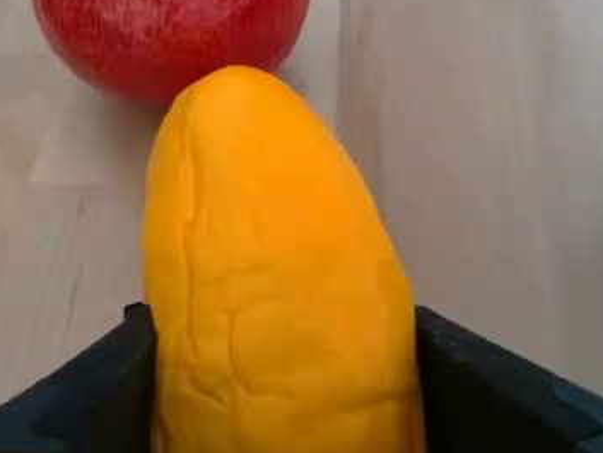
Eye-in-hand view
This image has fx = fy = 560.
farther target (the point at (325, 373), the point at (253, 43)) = The point at (253, 43)
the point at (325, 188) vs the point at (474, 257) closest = The point at (325, 188)
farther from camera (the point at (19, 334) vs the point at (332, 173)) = The point at (19, 334)
